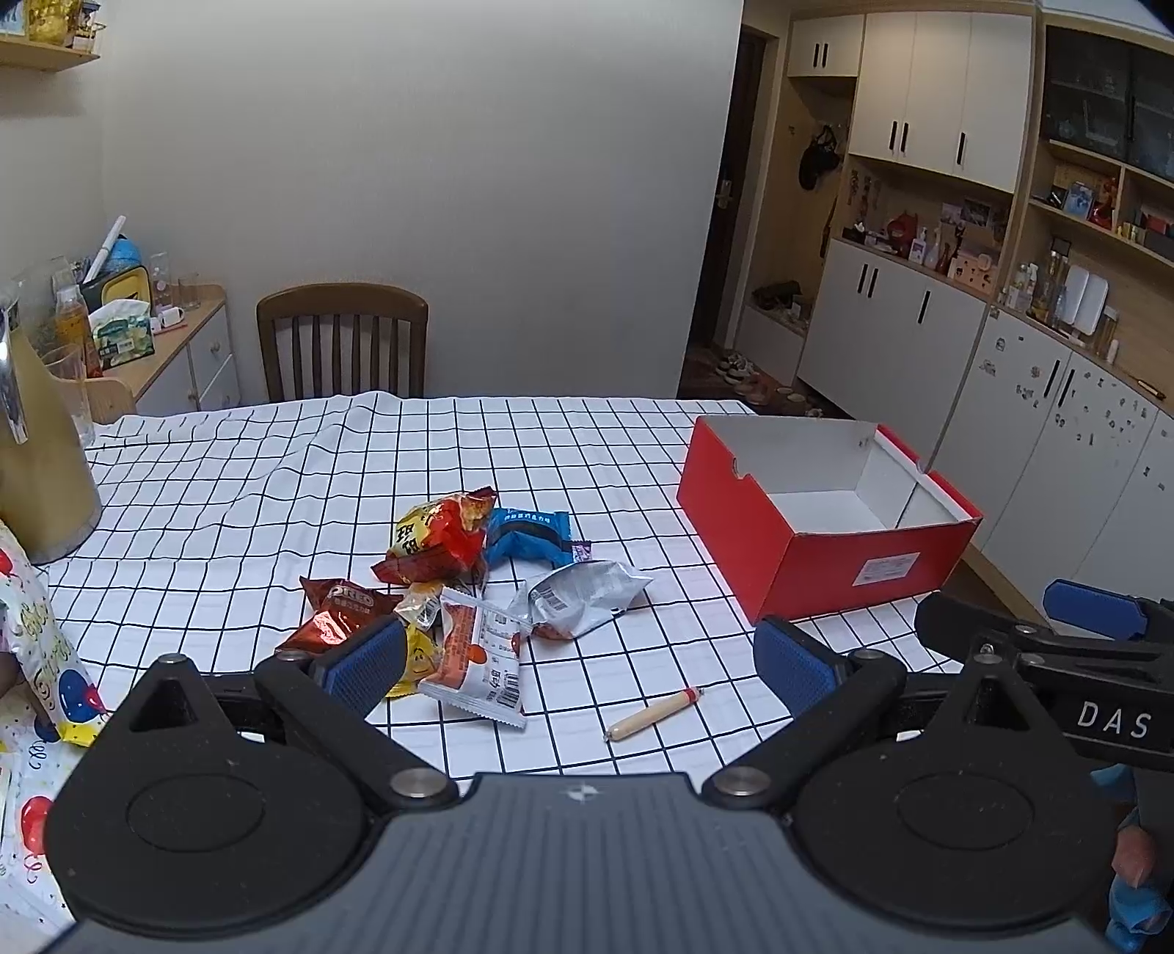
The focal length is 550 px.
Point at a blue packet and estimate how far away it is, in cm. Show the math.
Pixel: (525, 533)
Edges: (529, 561), (530, 511)
Span in the image = sqrt((530 - 529)**2 + (561 - 511)**2) = 50 px
True span ~ 4.5 cm
Depth = focal length * true span / span in the image = 550 * 4.5 / 50 = 49.5 cm
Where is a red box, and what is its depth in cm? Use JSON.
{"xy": [843, 569], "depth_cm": 43.9}
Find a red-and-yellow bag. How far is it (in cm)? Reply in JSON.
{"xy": [437, 540], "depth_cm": 41.1}
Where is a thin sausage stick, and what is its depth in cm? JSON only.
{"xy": [652, 714], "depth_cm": 36.7}
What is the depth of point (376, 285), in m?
1.124
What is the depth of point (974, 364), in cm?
165.0
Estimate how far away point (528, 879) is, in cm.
4.4
